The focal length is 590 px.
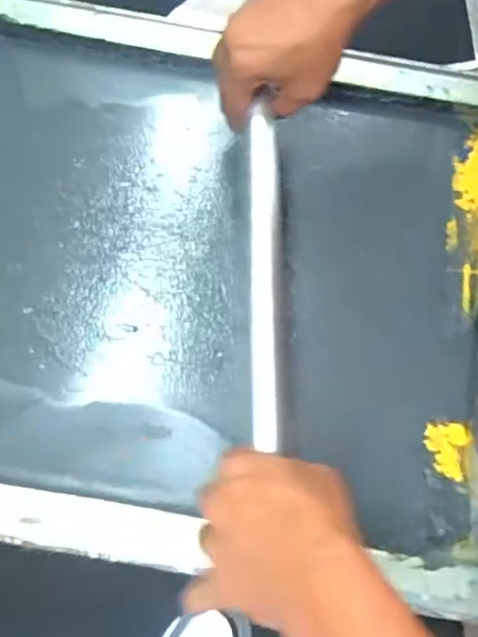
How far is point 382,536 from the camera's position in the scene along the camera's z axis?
1.738ft

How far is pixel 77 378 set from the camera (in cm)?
53.5

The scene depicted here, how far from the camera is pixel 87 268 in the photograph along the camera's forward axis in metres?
0.547

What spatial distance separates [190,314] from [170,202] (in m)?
0.109

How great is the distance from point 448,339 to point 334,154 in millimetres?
205

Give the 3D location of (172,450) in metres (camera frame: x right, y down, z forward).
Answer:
(-0.056, 0.104, 0.531)

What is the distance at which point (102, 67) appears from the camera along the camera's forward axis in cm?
55.5

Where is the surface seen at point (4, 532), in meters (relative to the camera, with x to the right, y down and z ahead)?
(-0.180, 0.157, 0.496)

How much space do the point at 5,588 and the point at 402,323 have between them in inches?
16.02

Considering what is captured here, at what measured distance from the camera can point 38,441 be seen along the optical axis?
0.528m

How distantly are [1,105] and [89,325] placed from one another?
236 mm

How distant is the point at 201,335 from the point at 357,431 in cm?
16.1

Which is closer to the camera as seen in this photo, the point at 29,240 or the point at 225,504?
the point at 225,504

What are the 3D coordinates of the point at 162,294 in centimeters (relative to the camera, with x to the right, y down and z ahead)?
(-7.0, -2.7, 54.6)

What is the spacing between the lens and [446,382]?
55.7 cm

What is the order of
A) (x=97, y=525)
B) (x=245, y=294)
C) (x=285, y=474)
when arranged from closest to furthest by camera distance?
(x=285, y=474), (x=97, y=525), (x=245, y=294)

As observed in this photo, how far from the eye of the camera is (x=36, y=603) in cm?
52.8

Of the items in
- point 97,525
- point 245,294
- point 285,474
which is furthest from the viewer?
point 245,294

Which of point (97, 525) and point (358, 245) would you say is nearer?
point (97, 525)

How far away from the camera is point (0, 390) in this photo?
53.3cm

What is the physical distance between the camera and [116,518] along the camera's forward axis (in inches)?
19.74

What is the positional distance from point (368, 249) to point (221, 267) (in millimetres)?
143

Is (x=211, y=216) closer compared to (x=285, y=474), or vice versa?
(x=285, y=474)
